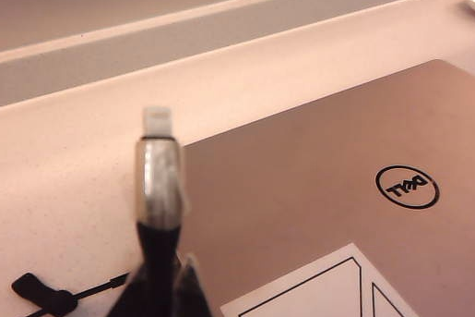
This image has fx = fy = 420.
Input: Measure the gap from the fingertips to the laptop. I need it in cm.
Output: 21.6 centimetres
